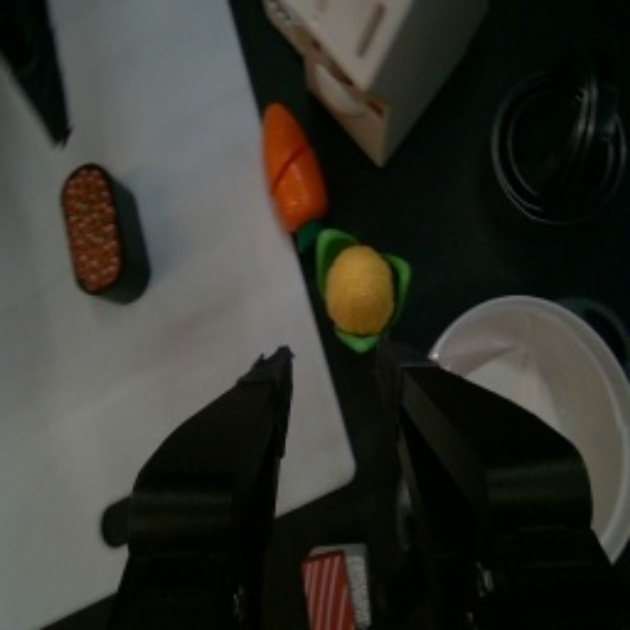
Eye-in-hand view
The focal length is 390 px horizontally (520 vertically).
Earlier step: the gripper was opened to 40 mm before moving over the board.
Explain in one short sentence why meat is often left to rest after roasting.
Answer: Resting lets the juices settle back through the meat, so less is lost when it is cut.
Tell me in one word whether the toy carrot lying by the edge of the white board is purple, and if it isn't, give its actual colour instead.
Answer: Orange
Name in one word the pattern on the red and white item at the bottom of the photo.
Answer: Stripes
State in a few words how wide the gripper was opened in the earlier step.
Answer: 40 mm
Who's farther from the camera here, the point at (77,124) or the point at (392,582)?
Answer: point at (77,124)
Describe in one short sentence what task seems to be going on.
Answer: A gripper seems to be picking up or sorting toy food around a white board.
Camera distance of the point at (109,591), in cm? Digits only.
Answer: 25.4
